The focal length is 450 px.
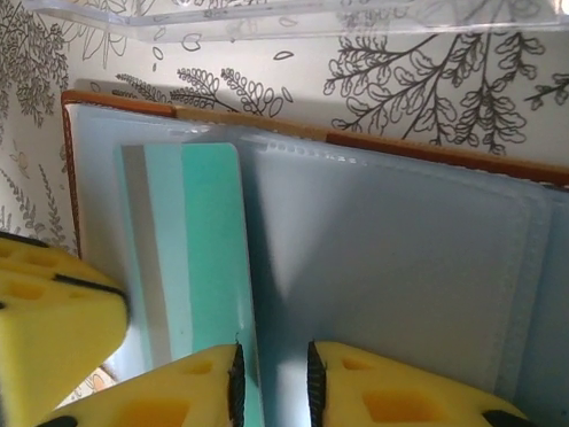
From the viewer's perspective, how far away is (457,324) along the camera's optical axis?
0.252 feet

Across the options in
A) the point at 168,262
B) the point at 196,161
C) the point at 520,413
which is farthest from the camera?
the point at 168,262

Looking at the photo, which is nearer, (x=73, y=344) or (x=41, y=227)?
(x=73, y=344)

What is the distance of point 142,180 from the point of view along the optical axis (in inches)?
4.64

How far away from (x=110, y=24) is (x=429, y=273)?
0.110 metres

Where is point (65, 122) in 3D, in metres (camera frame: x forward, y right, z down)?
(0.152, -0.076, -0.032)

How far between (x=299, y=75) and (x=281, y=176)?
0.069 feet

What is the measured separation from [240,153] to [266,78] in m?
0.017

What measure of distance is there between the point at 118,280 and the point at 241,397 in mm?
69

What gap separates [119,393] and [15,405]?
5.9 cm

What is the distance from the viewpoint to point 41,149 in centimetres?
17.1

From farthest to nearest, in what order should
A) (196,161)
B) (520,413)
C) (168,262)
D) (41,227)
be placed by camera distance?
(41,227) → (168,262) → (196,161) → (520,413)

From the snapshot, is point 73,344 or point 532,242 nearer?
point 532,242

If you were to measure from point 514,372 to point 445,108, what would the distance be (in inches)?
1.75

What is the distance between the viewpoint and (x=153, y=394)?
0.233ft

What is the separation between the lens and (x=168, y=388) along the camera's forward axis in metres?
0.072

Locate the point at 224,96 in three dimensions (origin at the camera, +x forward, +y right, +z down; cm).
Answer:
(10.4, -1.4, -2.8)

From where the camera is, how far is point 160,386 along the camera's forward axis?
0.073 metres

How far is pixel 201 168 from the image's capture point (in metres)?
0.092

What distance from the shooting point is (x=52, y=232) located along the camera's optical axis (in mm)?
183

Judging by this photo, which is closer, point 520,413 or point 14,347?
point 520,413

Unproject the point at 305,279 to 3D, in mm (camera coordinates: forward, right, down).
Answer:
(94, 4, 14)

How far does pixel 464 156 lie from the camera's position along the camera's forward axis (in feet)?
0.243
